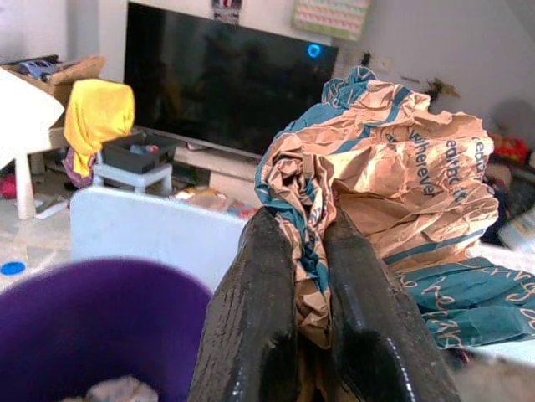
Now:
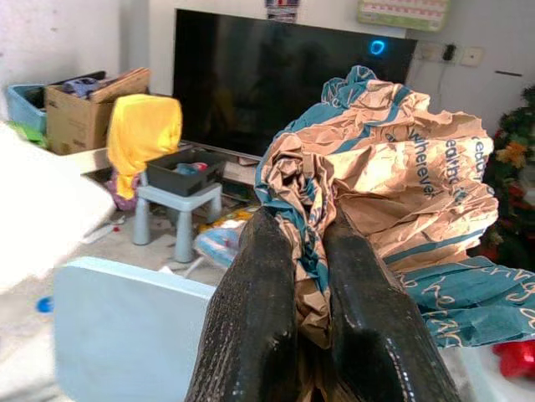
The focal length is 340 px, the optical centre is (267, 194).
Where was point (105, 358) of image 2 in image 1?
[107, 254]
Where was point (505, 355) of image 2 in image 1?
hidden
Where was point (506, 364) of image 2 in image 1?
hidden
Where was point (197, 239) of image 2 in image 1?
hidden
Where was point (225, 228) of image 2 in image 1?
[178, 198]
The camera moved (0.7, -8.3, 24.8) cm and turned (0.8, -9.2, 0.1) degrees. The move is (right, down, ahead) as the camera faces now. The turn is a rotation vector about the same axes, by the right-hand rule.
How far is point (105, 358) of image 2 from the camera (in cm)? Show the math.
In image 1: (107, 254)
Lens distortion: small
Corrected for the turn = (107, 254) rotated by (-0.8, 9.2, -0.1) degrees = (169, 255)
Parallax in y = 255 - 358 = -103 px
Pixels from centre = 255 - 194 = 61 px
Depth = (focal length × move down - pixels from centre × move ahead) / parallax = (340 × (-8.3) - 61 × 24.8) / (-103) = (-2822 - 1512.8) / (-103) = -4334.8 / (-103) = 42.1 cm
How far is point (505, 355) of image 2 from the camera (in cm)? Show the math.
In image 1: hidden, so can't triangulate
Depth ≈ 56.8 cm
